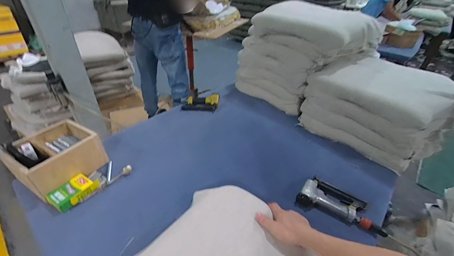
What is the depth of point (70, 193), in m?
0.688
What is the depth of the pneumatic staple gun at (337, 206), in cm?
70.1
